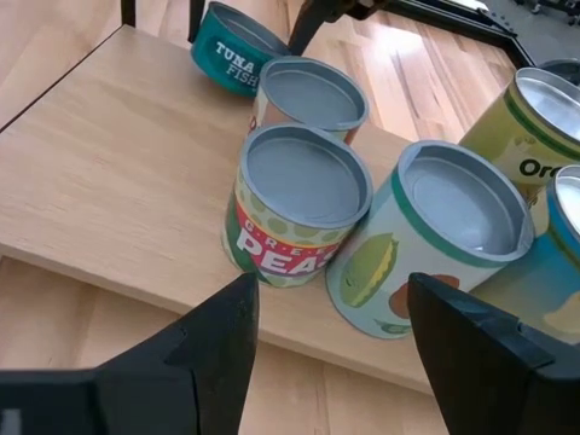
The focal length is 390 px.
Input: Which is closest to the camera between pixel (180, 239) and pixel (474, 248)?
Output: pixel (474, 248)
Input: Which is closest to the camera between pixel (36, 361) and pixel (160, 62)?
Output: pixel (36, 361)
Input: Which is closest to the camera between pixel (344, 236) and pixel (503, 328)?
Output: pixel (503, 328)
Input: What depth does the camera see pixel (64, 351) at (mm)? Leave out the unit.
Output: 197
